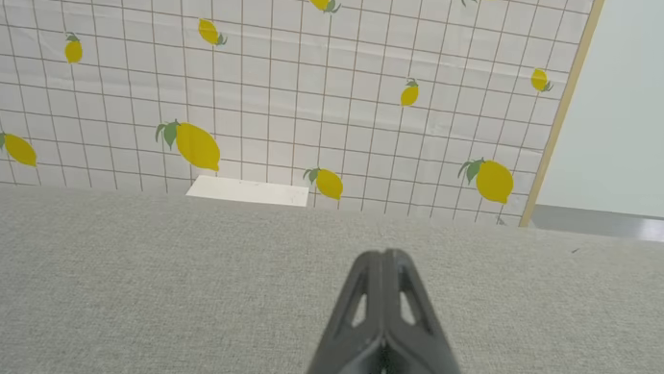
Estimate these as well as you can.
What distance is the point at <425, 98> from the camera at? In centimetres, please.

Roughly 84 cm

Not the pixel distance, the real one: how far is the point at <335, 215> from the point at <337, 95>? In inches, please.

Roughly 19 in

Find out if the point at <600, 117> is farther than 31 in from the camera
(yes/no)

Yes

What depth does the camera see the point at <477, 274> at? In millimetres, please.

Roughly 345 mm

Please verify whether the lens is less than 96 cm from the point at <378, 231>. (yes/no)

Yes

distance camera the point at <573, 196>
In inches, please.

Roughly 44 in

